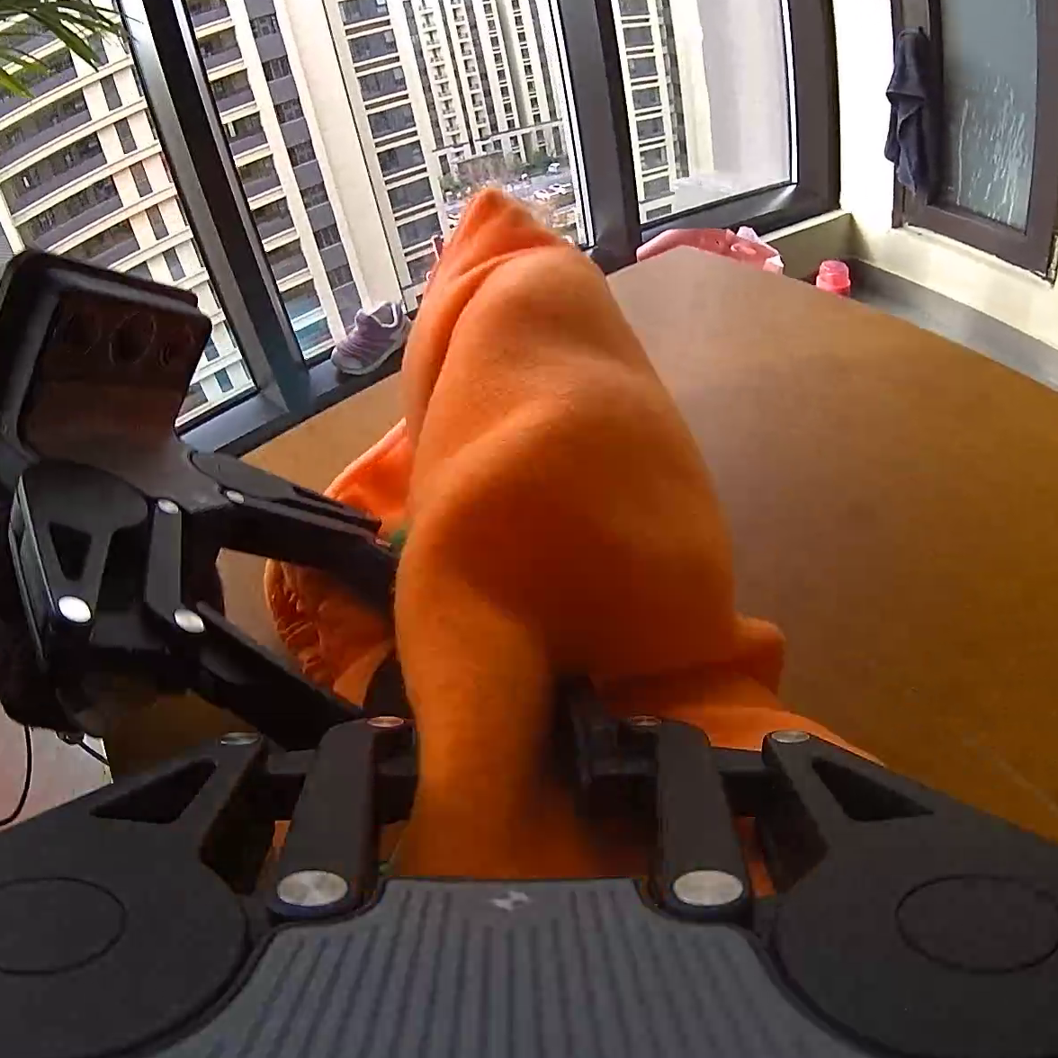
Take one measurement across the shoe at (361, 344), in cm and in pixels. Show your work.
Physical size ≈ 14.2 cm
Edge pixels: (336, 367), (401, 310)
Apparent size = √((401 − 336)² + (367 − 310)²) = 86 px
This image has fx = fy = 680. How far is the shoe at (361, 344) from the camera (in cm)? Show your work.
Distance = focal length × physical size / apparent size = 680 × 14.2 / 86 = 112.3 cm
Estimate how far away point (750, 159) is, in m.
1.54
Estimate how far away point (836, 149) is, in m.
1.36
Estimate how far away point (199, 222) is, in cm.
84.5
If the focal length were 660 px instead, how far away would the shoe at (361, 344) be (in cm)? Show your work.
Distance = focal length × physical size / apparent size = 660 × 14.2 / 86 = 109.0 cm
